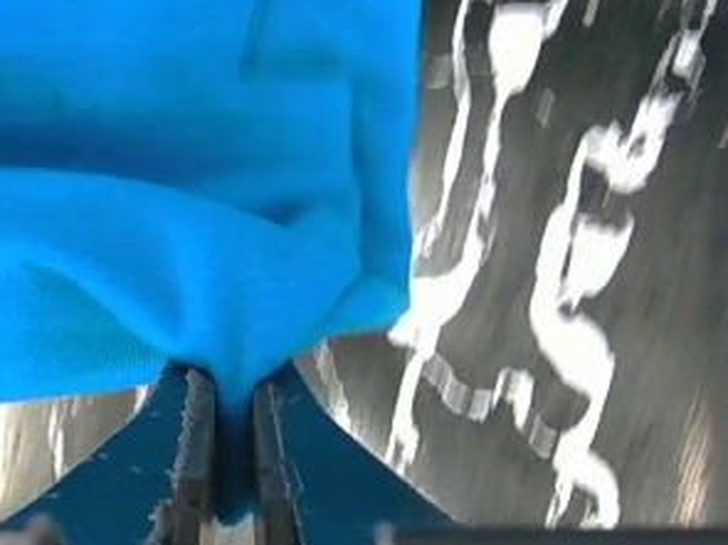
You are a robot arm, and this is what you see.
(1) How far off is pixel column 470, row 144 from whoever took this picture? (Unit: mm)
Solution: approx. 272 millimetres
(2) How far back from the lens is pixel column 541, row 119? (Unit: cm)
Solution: approx. 27 centimetres
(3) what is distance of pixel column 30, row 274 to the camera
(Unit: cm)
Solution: approx. 14 centimetres
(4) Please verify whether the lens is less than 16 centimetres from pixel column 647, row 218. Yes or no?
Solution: no
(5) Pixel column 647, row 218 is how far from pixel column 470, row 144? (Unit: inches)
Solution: approx. 2 inches
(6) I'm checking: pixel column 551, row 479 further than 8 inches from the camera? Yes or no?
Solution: yes
